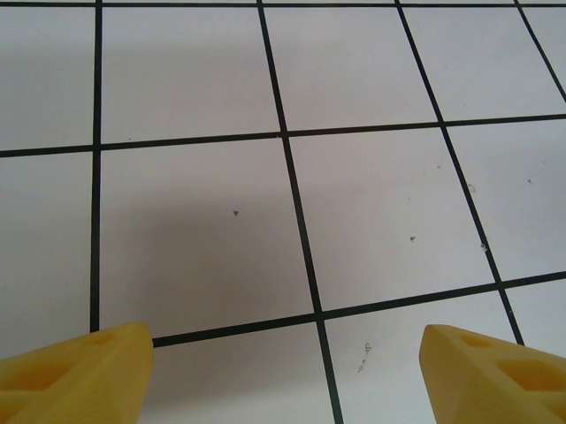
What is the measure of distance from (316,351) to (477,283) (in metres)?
0.093

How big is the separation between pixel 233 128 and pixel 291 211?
5.8cm

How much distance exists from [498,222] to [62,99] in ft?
0.823

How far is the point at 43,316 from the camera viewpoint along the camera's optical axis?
0.150m

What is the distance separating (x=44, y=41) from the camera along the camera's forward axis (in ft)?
0.652

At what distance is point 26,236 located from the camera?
0.528 feet

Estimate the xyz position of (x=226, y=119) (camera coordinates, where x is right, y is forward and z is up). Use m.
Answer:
(-0.031, 0.197, 0.053)

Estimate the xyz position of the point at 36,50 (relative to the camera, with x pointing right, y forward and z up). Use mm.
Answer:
(-138, 196, 92)

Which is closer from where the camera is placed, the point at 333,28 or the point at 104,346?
the point at 104,346

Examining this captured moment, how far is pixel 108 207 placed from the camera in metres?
0.171

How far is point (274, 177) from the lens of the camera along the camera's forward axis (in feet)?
0.617

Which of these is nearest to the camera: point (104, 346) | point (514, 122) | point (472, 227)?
point (104, 346)

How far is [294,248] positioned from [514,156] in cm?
15.2

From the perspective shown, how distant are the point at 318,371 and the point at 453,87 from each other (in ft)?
0.638

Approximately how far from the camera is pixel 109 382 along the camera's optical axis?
0.221ft

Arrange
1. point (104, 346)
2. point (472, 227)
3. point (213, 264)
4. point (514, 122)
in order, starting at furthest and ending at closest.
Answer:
point (514, 122) > point (472, 227) > point (213, 264) > point (104, 346)

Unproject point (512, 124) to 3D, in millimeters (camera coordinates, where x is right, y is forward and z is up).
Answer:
(149, 223, 57)

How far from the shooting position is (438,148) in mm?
209

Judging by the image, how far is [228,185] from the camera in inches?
7.20

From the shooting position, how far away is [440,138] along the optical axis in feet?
0.695

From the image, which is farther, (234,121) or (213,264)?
(234,121)

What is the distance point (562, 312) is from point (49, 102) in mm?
295
